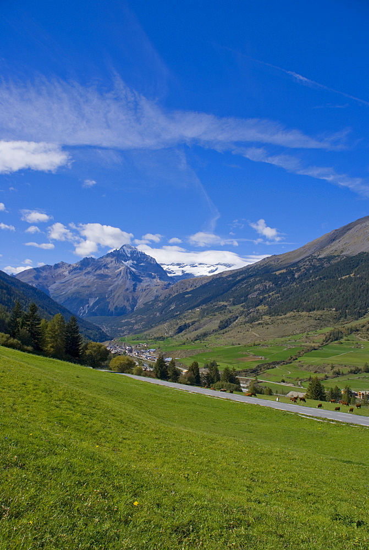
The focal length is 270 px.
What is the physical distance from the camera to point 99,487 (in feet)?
33.8

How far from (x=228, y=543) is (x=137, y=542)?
309 cm

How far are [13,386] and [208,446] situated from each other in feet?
50.1

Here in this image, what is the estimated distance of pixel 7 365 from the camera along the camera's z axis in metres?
27.4

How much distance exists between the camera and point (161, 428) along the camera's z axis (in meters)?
22.8

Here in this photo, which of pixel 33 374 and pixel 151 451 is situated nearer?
pixel 151 451

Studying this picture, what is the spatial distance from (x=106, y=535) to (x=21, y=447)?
5.56 m

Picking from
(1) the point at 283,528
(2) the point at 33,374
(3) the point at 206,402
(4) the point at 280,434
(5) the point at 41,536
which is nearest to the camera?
(5) the point at 41,536

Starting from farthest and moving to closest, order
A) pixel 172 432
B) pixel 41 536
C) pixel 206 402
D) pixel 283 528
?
pixel 206 402, pixel 172 432, pixel 283 528, pixel 41 536

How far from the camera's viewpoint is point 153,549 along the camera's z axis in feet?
26.2

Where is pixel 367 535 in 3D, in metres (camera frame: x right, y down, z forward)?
(7.34, 10.46, 10.83)

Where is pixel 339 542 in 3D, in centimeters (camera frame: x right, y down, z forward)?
(584, 1008, 1017)

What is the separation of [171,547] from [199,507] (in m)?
2.62

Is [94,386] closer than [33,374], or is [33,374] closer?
[33,374]

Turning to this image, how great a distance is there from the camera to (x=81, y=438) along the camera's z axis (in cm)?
1489

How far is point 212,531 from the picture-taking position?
9359 millimetres

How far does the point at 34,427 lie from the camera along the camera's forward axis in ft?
45.2

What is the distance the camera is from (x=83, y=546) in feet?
24.4

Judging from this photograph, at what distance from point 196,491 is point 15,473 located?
7275mm

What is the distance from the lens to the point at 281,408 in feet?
172

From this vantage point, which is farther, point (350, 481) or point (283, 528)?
point (350, 481)

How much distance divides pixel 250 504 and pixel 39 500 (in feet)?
28.1

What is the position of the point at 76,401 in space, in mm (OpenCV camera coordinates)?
(-8758, 10203, 21828)
